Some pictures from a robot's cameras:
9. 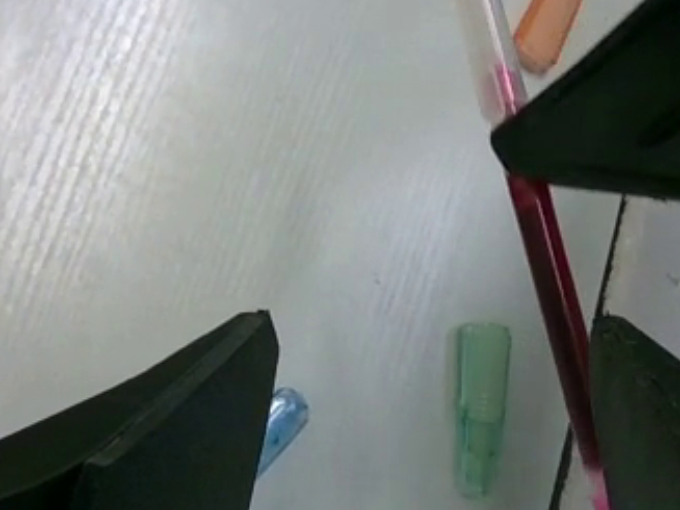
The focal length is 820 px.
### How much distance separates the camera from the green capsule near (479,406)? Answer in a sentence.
I'd say 0.401 metres.

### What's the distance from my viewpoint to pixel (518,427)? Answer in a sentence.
It's 0.412 metres away.

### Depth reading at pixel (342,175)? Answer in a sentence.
It's 0.395 metres away.

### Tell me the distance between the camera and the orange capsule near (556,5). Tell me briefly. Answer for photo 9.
Roughly 0.436 metres from the viewpoint.

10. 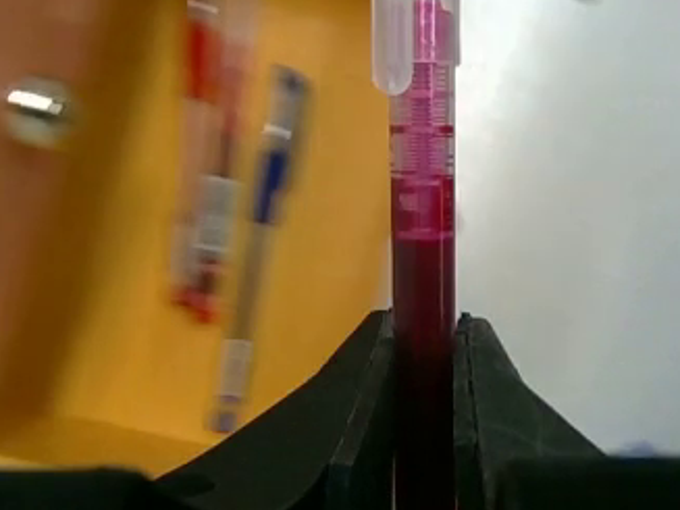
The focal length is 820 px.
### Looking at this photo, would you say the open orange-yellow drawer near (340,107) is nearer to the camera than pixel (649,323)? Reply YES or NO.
YES

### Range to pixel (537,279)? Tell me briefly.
0.431 metres from the camera.

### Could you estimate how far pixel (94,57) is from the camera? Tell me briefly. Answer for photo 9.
0.365 metres.

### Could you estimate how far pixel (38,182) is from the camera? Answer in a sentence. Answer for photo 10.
Its depth is about 0.264 metres.

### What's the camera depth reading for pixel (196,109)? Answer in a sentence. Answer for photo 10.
Its depth is about 0.346 metres.

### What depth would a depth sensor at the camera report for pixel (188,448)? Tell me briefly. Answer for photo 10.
About 0.331 metres.

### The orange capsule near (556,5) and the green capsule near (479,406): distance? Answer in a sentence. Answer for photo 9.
It comes to 0.222 metres.

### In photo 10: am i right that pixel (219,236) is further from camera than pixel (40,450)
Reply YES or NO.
YES

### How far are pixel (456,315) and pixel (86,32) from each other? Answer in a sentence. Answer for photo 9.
They're about 0.213 metres apart.

